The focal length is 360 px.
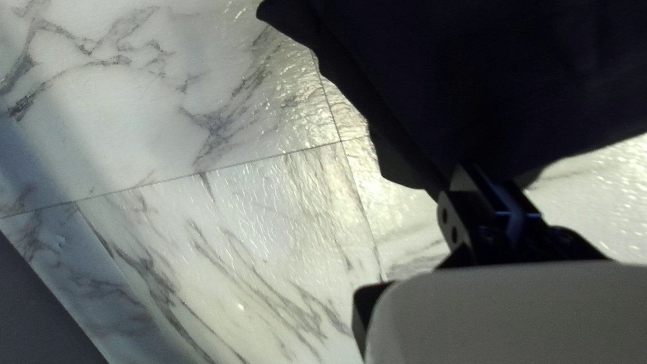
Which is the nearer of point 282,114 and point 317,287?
point 282,114

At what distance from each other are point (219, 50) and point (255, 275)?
0.206 m

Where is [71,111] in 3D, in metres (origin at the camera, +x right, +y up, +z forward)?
(-0.221, 0.069, 0.318)

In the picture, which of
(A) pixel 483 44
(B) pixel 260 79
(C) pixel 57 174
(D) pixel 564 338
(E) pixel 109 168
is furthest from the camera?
(C) pixel 57 174

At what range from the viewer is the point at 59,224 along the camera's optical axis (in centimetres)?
40.7

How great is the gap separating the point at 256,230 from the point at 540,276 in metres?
0.269

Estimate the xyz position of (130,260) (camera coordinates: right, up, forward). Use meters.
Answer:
(-0.214, -0.077, 0.401)

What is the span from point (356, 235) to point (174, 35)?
19.8 cm

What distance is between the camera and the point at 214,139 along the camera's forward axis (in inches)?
11.30

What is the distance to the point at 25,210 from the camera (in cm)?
41.3

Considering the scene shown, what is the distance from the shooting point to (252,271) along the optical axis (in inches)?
13.79

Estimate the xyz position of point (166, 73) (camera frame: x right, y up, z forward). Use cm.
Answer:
(-11.7, 8.7, 27.1)

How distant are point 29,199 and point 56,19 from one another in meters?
0.224

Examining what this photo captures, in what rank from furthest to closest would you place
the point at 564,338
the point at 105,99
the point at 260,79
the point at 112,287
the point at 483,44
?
the point at 112,287 > the point at 105,99 > the point at 260,79 > the point at 483,44 > the point at 564,338

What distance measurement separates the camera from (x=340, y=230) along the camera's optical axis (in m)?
0.295

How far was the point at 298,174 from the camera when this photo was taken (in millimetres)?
281

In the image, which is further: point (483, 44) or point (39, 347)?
point (39, 347)

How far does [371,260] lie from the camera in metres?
0.301

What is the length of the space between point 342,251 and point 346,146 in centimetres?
9.6

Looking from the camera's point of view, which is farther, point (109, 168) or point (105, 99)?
point (109, 168)

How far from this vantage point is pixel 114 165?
0.335 meters

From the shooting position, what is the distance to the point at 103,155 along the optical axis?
333 mm

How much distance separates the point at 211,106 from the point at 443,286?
0.795ft
